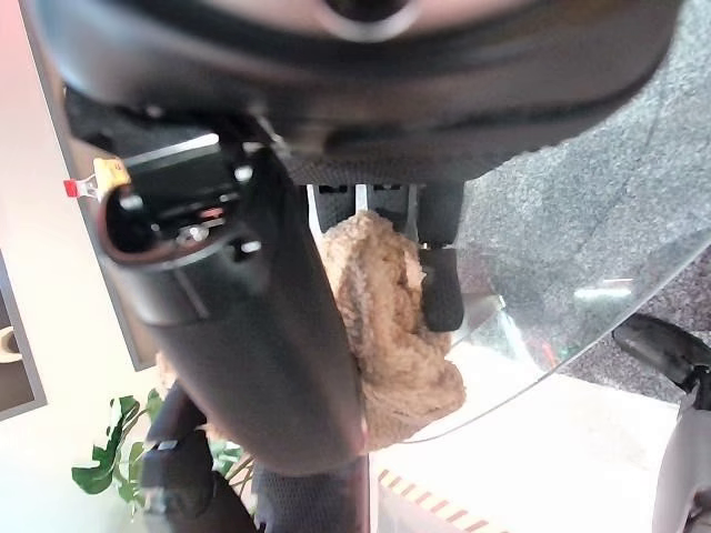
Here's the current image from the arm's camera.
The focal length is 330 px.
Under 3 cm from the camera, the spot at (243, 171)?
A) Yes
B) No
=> B)
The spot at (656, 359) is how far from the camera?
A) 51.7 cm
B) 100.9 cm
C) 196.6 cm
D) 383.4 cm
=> A)
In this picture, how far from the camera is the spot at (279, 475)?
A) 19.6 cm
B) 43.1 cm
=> A)
